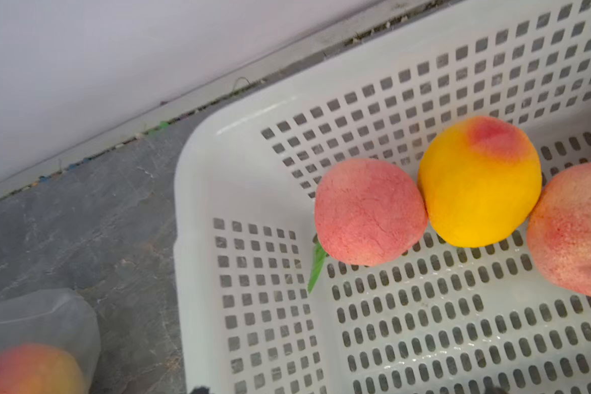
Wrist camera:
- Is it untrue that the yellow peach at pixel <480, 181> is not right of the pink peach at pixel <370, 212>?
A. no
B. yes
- B.
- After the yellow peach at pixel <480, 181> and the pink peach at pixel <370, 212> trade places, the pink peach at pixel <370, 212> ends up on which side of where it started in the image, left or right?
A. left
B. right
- B.
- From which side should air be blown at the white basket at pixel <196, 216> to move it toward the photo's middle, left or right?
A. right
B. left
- B.
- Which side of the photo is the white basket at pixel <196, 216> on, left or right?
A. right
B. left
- B.
